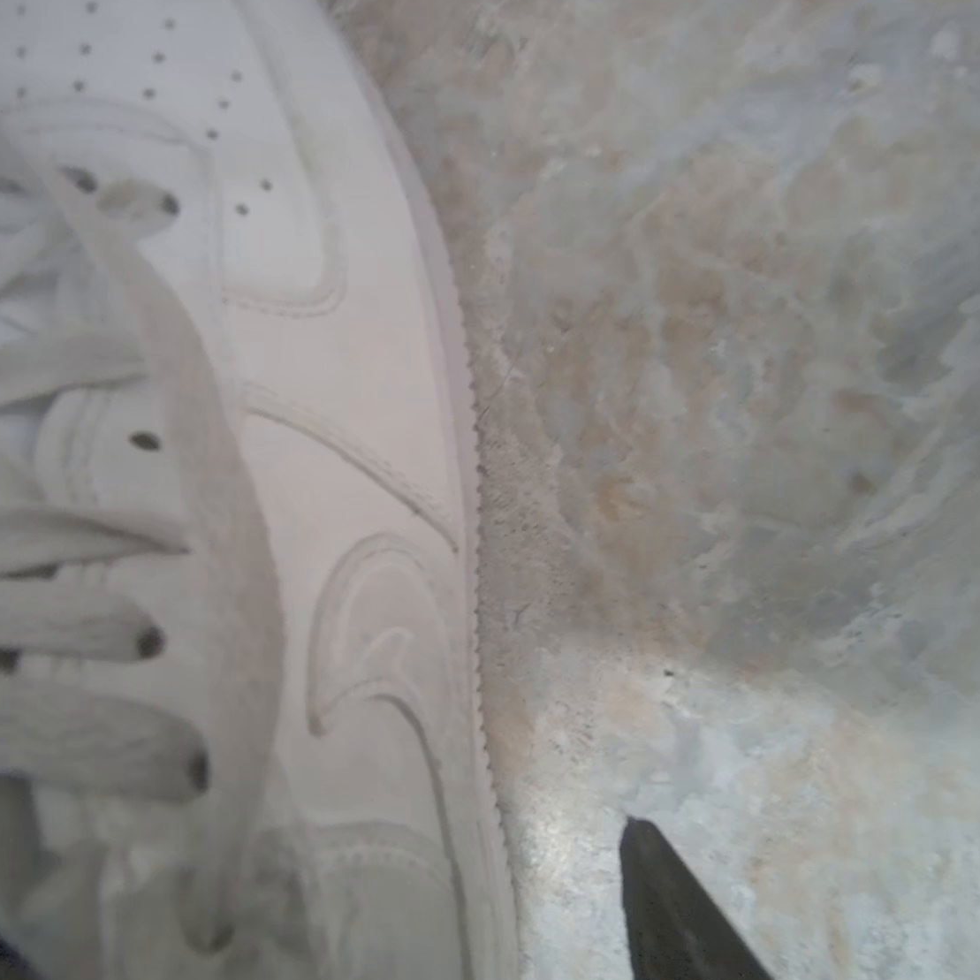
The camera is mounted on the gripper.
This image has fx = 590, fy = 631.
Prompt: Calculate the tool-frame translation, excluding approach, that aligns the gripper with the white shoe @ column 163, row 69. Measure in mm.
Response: left: 53 and up: 105

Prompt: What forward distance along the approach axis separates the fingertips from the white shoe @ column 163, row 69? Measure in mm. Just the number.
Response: 62

